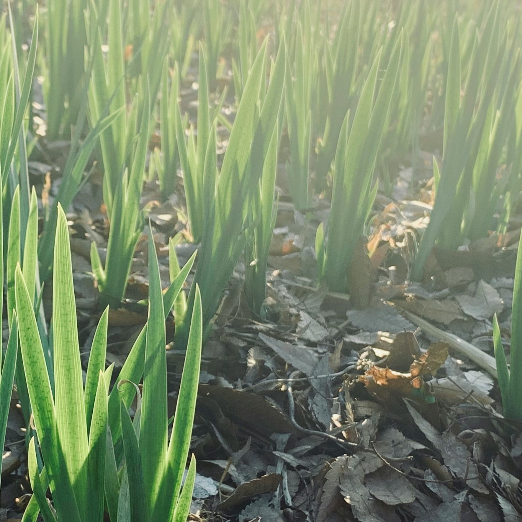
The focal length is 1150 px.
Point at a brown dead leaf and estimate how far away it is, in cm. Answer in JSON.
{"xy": [243, 410], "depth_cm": 99.2}
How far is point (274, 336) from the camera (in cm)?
110.8
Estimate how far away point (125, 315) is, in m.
1.083
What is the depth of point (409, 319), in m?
1.144
